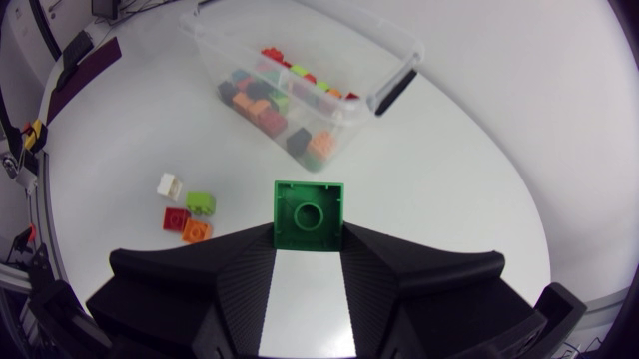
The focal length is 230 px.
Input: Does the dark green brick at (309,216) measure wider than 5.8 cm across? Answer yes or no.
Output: no
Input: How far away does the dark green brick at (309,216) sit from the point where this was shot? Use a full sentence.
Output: Judging by eye, the dark green brick at (309,216) is 10.0 cm from the camera.
